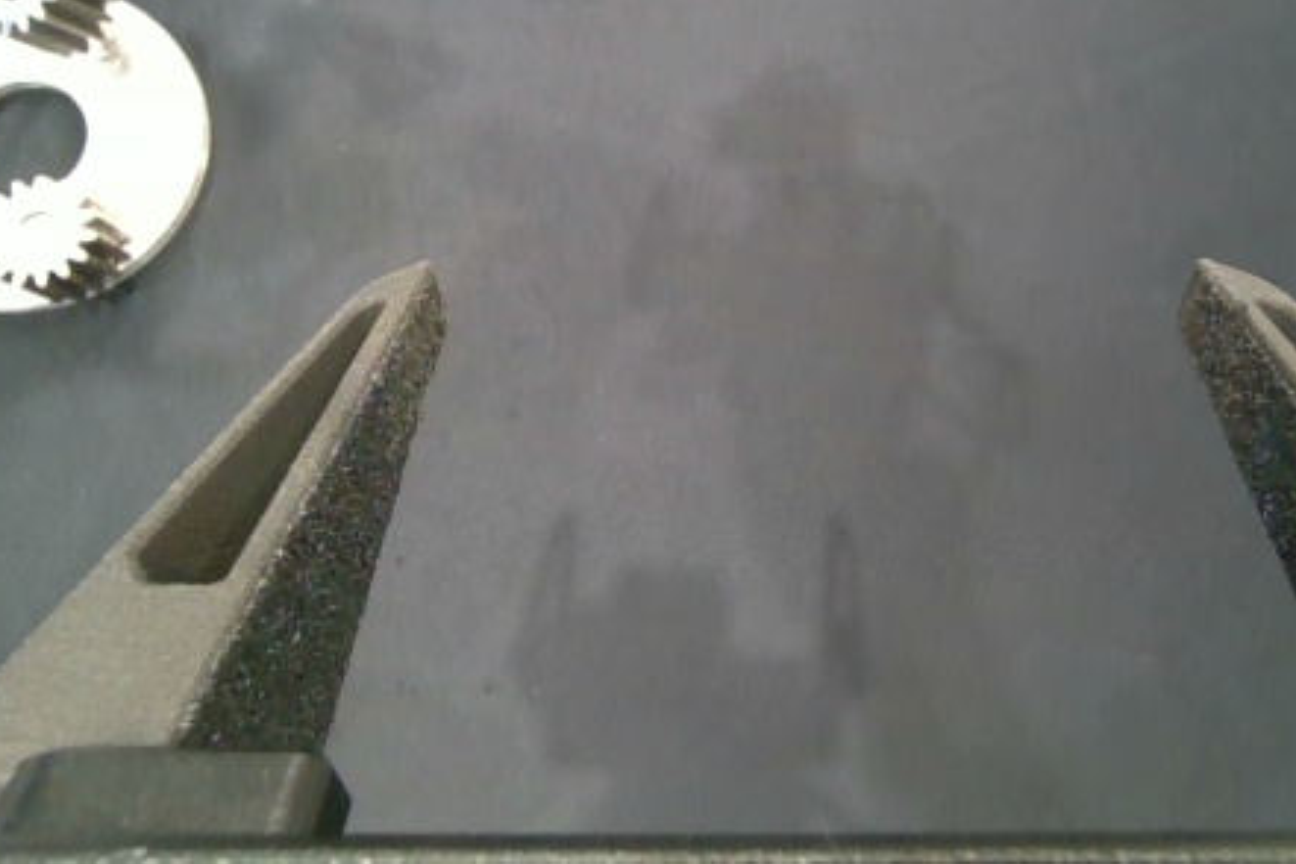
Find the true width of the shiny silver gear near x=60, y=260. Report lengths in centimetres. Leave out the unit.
4.5
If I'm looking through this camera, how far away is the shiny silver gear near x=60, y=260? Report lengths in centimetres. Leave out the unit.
35.4
